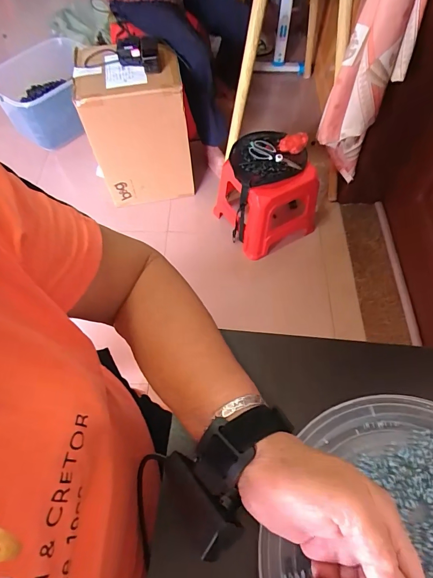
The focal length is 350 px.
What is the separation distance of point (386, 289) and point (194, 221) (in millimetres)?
779

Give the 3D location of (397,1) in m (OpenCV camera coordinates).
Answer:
(0.421, -0.668, 0.803)

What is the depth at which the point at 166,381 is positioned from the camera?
284 millimetres

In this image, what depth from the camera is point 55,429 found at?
0.745ft

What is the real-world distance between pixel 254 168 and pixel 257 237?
0.244 meters

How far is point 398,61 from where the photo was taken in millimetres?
908

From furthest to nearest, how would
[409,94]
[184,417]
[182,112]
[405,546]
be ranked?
1. [182,112]
2. [409,94]
3. [184,417]
4. [405,546]

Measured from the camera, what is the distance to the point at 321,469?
0.661 feet

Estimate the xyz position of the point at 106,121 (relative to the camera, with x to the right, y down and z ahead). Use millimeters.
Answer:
(-373, -565, 1167)

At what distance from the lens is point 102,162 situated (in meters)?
1.286

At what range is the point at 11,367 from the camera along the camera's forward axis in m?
0.212

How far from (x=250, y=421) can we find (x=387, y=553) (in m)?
0.100

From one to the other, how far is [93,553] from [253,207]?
106.3 cm

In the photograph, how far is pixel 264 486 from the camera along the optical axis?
0.684ft

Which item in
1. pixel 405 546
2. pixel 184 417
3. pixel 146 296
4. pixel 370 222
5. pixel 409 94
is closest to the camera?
pixel 405 546

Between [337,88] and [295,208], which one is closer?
[337,88]

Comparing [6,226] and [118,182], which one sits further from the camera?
[118,182]

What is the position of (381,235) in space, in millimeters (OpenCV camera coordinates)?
(630, -206, 1318)

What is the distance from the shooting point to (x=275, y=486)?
0.204 metres

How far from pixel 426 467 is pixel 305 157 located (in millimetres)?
1070

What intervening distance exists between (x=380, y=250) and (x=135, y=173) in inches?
38.97

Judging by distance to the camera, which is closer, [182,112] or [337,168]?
[182,112]

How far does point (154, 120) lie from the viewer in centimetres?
120.2
